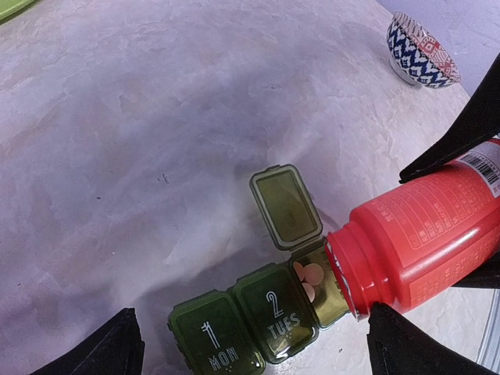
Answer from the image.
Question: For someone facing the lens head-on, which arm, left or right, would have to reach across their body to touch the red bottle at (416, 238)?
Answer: right

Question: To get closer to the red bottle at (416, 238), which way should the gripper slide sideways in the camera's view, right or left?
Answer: right

